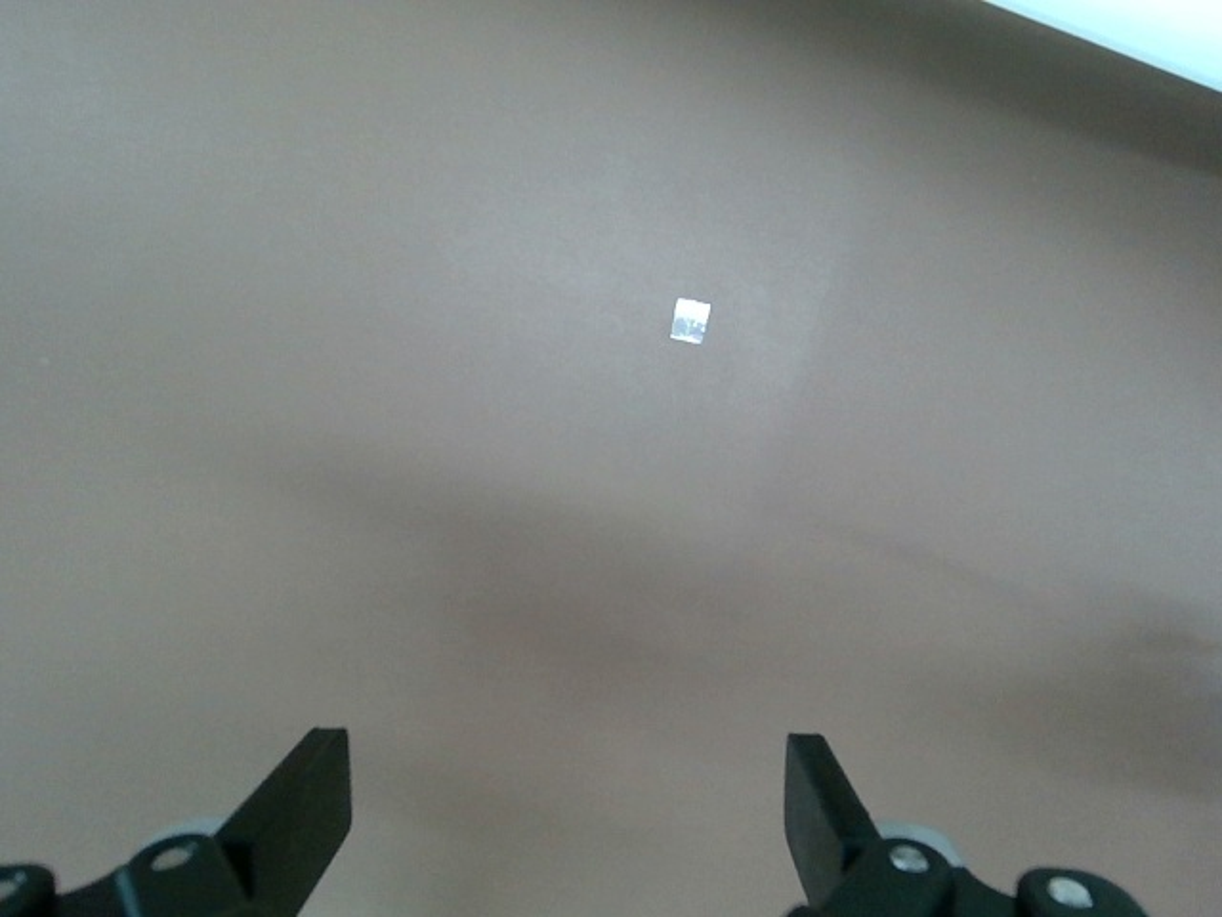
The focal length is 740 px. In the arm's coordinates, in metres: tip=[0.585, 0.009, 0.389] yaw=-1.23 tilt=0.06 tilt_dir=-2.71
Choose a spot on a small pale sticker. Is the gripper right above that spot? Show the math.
Small pale sticker: pixel (690, 323)
Going straight down, the gripper lands at: (600, 473)
Gap right in the picture: about 0.069 m
Gap up in the picture: about 0.109 m
Picture right, in the arm's axes = (cos(yaw), sin(yaw)) = (cos(-1.23), sin(-1.23)) = (0.334, -0.942)
Picture up, in the arm's axes = (-sin(yaw), cos(yaw)) = (0.942, 0.334)
Move = gap right * picture right + gap up * picture up = 0.069 * (0.334, -0.942) + 0.109 * (0.942, 0.334) = (0.126, -0.029) m
New position = tip + move = (0.585, 0.009) + (0.126, -0.029) = (0.711, -0.020) m
Length of the move = sqrt(0.126^2 + (-0.029)^2) = 0.129 m
Lined up (within 0.02 m)? 0.129 >= 0.02, so no
